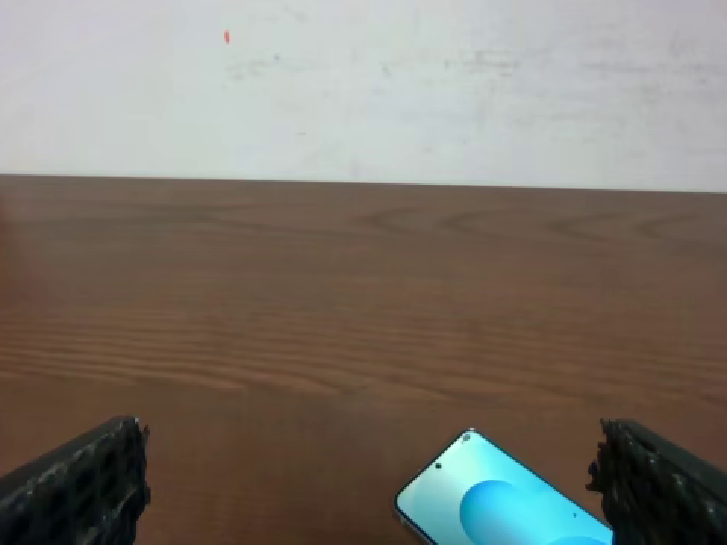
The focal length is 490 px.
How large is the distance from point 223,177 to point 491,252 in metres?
0.35

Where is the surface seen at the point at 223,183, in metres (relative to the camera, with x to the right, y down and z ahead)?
(-0.174, -0.110, 0.614)

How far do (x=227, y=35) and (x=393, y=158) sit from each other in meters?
0.23

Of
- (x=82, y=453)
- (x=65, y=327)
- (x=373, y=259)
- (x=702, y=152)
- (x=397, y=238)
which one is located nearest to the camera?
(x=82, y=453)

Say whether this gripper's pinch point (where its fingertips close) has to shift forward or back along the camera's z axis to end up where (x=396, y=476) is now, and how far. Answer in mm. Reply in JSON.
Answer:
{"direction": "forward", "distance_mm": 175}

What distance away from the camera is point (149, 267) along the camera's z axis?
1.482ft

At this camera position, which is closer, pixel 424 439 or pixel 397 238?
pixel 424 439

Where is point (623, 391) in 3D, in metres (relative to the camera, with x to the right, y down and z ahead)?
(0.172, 0.079, 0.321)

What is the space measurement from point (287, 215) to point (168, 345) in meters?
0.22

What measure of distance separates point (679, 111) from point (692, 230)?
0.467 ft

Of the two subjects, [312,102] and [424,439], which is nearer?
[424,439]

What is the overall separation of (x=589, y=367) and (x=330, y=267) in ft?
0.75

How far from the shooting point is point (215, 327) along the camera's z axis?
1.245 ft

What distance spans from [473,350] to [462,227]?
192 millimetres

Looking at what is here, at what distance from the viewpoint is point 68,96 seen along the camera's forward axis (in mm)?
587

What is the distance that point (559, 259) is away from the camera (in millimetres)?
462

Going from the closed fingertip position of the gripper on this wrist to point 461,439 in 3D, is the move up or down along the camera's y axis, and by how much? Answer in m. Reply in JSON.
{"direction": "down", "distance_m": 0.062}

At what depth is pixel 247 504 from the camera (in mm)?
257

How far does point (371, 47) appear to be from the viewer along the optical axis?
53.5 cm

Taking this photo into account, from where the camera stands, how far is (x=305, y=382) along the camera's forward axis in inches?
13.03

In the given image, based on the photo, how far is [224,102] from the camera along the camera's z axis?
0.58m

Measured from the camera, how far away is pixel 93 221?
52.8 centimetres

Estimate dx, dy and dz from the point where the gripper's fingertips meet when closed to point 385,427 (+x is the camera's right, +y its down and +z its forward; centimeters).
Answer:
(1.3, 6.0, 20.3)

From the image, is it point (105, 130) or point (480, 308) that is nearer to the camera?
point (480, 308)

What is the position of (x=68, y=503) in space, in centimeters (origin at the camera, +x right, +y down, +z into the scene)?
(-4.5, 3.5, 7.4)

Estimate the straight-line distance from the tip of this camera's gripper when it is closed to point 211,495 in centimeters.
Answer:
20.3

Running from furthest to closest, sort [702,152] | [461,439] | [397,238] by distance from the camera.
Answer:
[702,152] → [397,238] → [461,439]
